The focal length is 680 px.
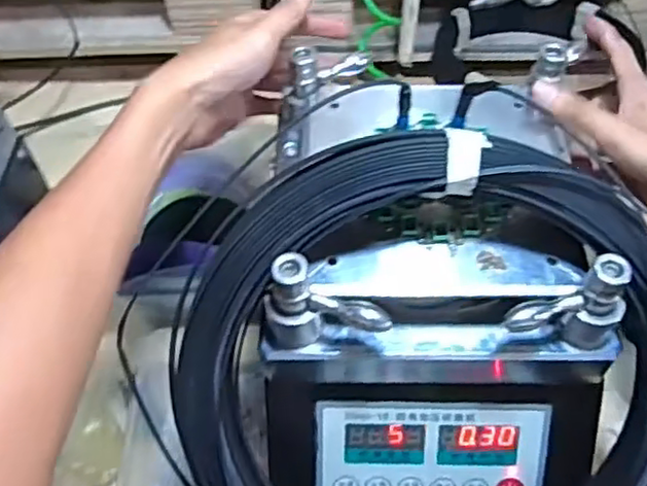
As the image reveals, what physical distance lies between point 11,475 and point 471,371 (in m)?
0.325

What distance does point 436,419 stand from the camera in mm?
452

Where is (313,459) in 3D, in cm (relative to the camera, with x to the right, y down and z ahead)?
(-0.6, 14.5, 47.0)

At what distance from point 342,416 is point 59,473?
0.960 ft

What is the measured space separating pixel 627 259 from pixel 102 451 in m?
0.465

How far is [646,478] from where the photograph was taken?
1.359 ft

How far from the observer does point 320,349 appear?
16.47 inches

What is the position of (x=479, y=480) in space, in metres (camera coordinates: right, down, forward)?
(0.107, 0.160, 0.470)

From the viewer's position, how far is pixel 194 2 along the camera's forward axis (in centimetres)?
93.0

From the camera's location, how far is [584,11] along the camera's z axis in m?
0.914

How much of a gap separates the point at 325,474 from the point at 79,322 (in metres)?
0.223

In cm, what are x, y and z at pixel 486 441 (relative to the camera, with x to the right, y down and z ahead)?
(10.9, 13.1, 46.0)

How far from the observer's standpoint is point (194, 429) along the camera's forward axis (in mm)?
414

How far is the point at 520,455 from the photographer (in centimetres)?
46.1

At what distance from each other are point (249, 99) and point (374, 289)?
189mm

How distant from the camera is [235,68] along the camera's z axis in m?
0.421

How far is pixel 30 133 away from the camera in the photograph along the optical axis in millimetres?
840
